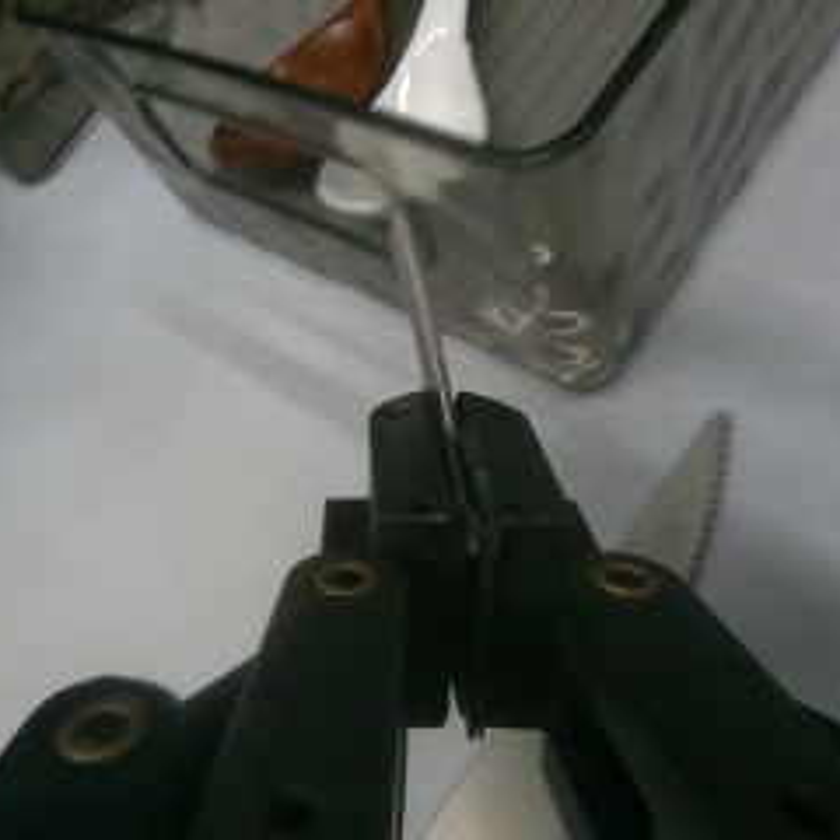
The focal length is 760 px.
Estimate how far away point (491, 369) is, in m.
0.179
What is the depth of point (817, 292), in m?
0.160
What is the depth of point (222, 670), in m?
0.172
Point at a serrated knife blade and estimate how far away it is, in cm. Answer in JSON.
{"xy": [670, 537], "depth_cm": 15.0}
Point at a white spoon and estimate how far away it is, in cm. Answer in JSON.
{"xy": [432, 96], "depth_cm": 20.5}
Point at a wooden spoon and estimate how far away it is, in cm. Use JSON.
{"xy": [327, 61], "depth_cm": 22.0}
